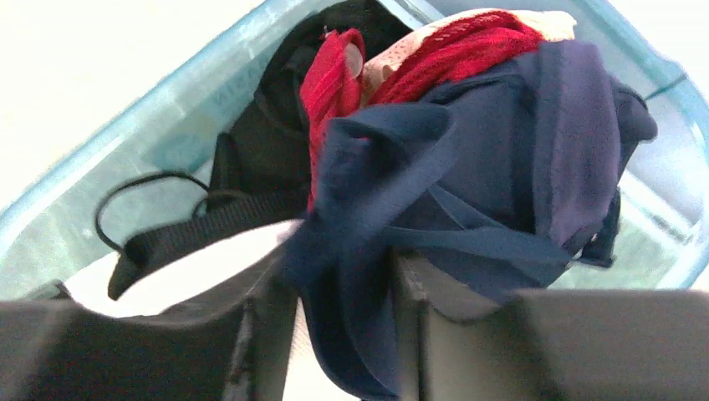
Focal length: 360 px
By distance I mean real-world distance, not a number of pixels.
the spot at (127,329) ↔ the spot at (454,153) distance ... 3.9 in
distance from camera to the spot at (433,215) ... 5.0 in
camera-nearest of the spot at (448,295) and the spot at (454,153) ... the spot at (448,295)
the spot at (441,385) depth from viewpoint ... 2.7 in
